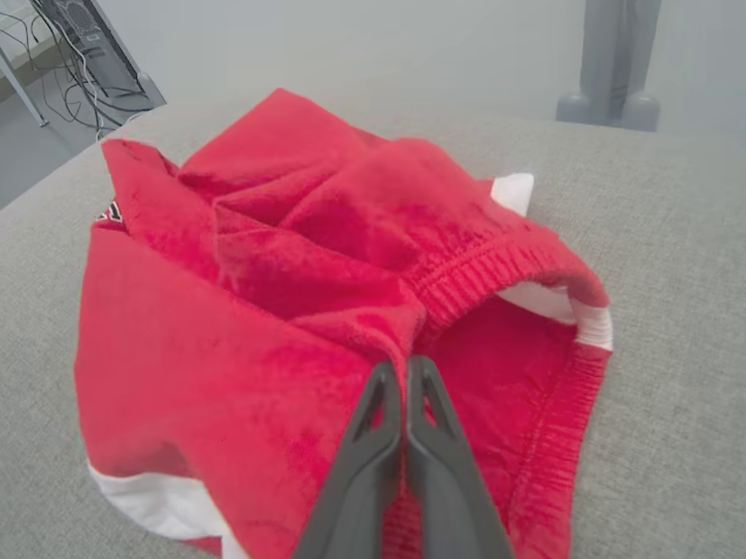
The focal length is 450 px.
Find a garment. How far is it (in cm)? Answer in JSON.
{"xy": [301, 259], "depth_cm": 13.4}
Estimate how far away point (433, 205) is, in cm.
13.0
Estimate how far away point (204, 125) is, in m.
0.43
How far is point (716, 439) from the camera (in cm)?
14.6
